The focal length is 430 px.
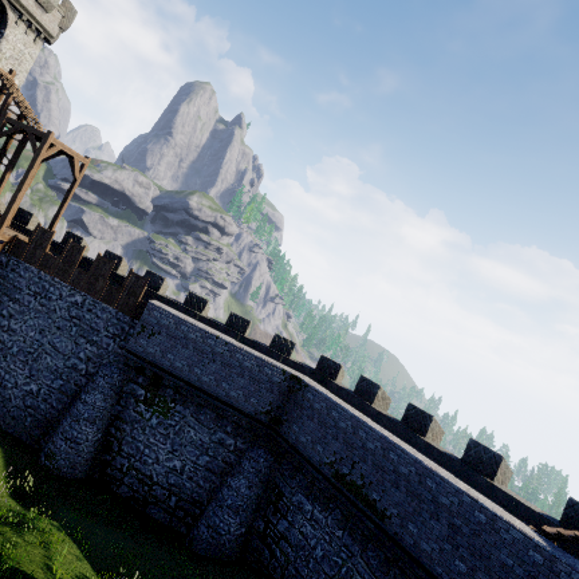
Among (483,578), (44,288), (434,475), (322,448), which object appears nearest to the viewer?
(483,578)

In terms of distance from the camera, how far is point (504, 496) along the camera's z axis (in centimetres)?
1728

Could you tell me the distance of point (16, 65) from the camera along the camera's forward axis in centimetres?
2785

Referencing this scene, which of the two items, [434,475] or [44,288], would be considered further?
[44,288]

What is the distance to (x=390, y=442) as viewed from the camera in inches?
648

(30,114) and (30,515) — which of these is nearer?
(30,515)

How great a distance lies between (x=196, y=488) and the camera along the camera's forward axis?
2103cm

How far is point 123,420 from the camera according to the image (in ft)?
70.1

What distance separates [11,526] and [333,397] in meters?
12.4

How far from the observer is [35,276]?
21.9 meters

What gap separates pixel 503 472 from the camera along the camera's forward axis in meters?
18.3

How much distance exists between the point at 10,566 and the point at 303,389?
39.2 feet

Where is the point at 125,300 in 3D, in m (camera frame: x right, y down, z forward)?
(-8.52, 0.53, 21.58)

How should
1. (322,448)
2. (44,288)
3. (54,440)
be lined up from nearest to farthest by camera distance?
(322,448), (54,440), (44,288)

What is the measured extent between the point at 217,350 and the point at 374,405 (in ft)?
27.2

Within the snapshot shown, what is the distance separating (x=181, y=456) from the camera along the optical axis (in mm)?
21121

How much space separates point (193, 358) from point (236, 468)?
5285 mm

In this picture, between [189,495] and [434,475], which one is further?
[189,495]

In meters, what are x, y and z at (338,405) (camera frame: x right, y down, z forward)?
(1.89, 4.65, 18.49)

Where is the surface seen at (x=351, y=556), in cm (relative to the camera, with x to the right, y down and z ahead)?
(209, 941, 1669)

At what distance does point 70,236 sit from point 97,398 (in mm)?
11043

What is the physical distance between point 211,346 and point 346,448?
24.8 ft

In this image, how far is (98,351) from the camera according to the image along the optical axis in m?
21.6
